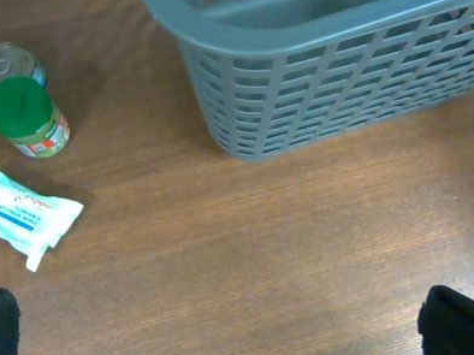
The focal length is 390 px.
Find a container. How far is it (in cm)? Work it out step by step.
Position in the image: (22, 112)
Edges: (7, 137), (48, 96)
Size in pixels = √((48 − 7)² + (137 − 96)²) = 58 px
Physical size ≈ 6.1 cm
Depth = focal length × physical size ÷ size in pixels = 390 × 6.1 ÷ 58 = 41.0 cm
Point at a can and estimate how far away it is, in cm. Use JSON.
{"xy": [9, 61], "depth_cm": 49.5}
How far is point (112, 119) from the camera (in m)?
0.51
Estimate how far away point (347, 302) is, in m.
0.42
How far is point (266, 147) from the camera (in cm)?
42.8
